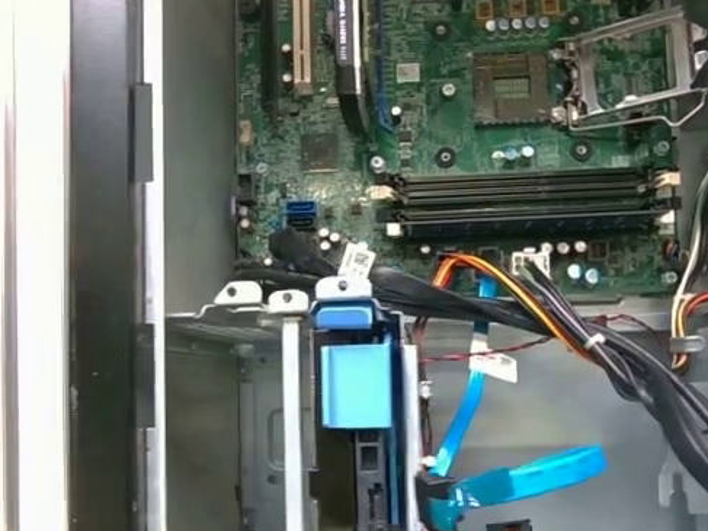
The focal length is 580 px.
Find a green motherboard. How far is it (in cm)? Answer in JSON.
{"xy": [464, 79], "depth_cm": 32.6}
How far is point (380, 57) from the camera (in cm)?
31.8
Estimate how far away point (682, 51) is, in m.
0.293
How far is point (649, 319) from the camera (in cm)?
31.7
